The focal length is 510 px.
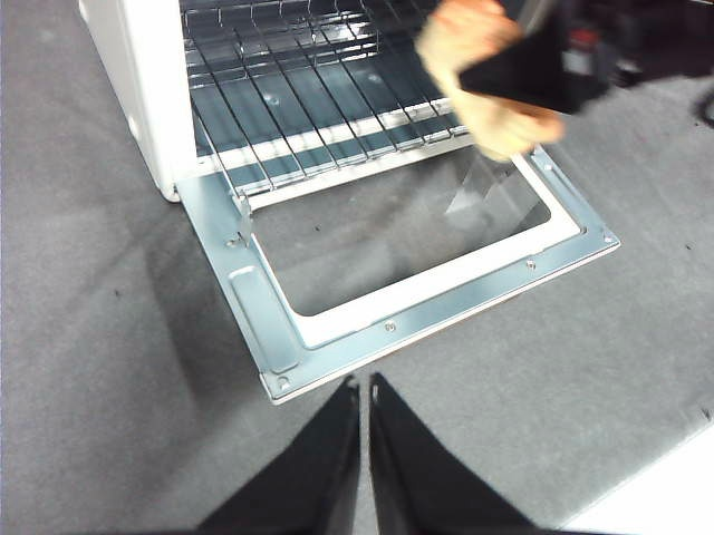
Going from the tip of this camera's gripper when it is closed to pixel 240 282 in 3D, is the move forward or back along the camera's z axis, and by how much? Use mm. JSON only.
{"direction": "forward", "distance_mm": 176}

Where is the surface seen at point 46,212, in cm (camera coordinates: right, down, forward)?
(-22.1, -3.9, 35.3)

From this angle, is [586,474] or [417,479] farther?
[586,474]

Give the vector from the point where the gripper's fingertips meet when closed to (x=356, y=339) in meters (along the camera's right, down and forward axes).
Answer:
(-0.005, 0.017, 0.174)

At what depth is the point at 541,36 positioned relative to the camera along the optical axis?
25.8 centimetres

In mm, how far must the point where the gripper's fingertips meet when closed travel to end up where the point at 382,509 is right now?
44

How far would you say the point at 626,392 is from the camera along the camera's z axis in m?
0.383

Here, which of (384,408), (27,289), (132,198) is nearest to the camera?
(384,408)

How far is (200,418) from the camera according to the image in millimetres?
309

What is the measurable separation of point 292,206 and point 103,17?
0.172 meters

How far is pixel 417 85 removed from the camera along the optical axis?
18.34 inches

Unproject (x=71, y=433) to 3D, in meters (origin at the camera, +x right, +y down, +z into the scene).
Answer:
(-0.168, 0.095, 0.291)

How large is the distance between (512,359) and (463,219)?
12.5cm

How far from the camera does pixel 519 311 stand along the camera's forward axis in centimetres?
39.8

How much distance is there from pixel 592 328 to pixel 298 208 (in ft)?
0.828

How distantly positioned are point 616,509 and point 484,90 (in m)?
0.284

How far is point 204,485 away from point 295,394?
0.076m

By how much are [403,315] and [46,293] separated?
0.228 m

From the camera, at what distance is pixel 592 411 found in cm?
36.9

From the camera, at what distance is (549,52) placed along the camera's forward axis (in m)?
0.258

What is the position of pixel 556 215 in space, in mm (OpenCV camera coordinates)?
(154, -42, 410)

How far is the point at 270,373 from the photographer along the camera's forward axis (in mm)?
284

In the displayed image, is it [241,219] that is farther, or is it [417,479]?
[241,219]

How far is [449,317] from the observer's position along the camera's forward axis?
1.068ft

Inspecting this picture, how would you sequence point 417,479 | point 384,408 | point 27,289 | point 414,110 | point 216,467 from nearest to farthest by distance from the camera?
point 417,479, point 384,408, point 216,467, point 27,289, point 414,110

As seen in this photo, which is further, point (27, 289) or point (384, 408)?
point (27, 289)

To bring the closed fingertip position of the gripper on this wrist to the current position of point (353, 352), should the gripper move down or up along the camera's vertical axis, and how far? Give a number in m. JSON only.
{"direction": "down", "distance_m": 0.024}
